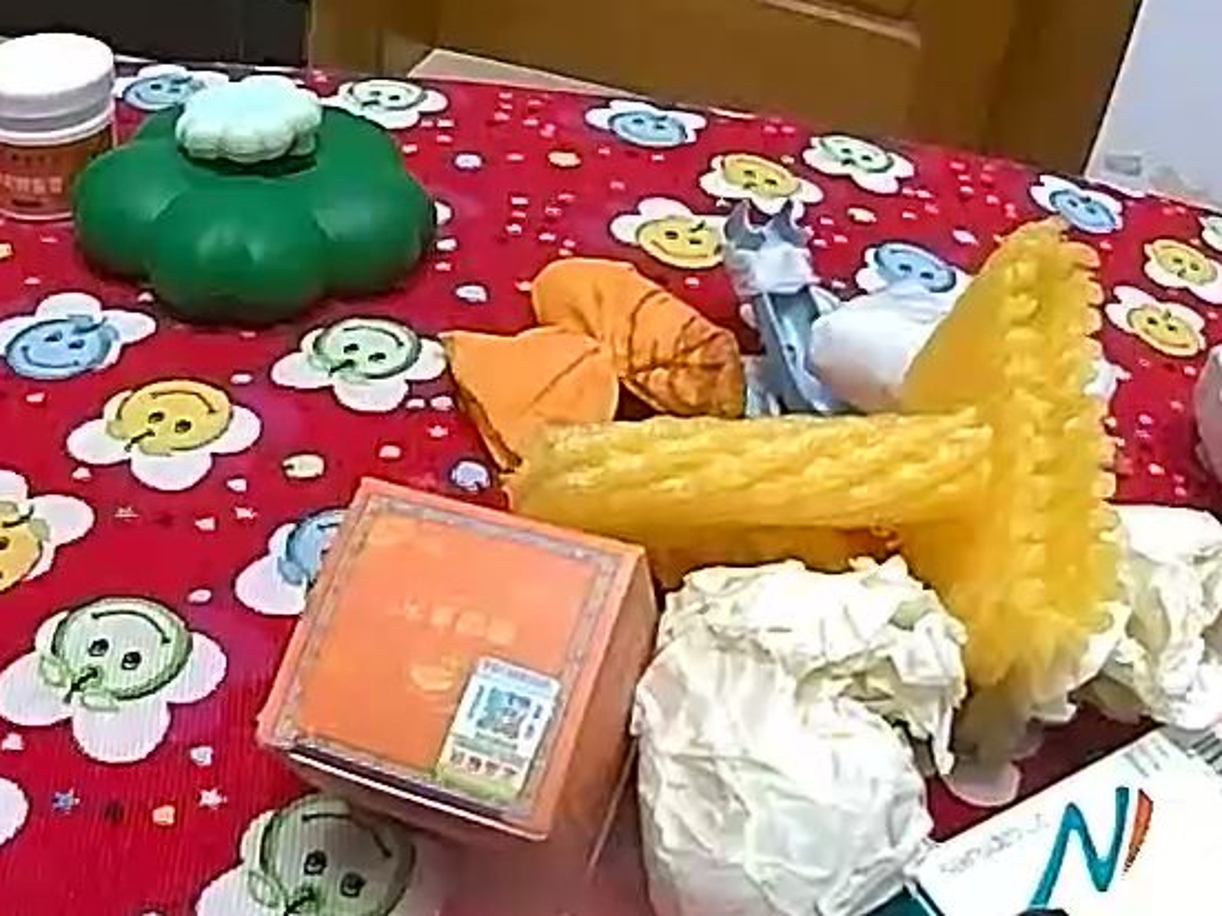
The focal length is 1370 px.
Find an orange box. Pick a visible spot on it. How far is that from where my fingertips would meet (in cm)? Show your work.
Where the fingertips would meet: pixel (460, 892), depth ≈ 13.1 cm
Orange box: pixel (457, 677), depth ≈ 18.6 cm
Ahead = object depth - fingertip depth = 18.6 - 13.1 = 5.5 cm
Right of the fingertips ≈ 0.0 cm
Down from the fingertips ≈ -1.6 cm
Distance = √(ahead² + right² + down²) = √(5.5² + 0.0² + (-1.6)²) = 5.7 cm
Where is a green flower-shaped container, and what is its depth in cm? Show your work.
Location: (335, 216)
Opposite edges: (74, 220), (433, 215)
Apparent size = √((433 - 74)² + (220 - 215)²) = 359 px
Actual size ≈ 9.4 cm
Distance = focal length × actual size / apparent size = 1370 × 9.4 / 359 = 35.9 cm
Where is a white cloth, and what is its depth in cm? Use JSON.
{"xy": [790, 697], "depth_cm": 19.2}
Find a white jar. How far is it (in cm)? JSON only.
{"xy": [52, 87], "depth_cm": 34.3}
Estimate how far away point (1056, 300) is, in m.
0.219
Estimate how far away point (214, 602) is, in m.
0.261
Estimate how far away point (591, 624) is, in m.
0.186
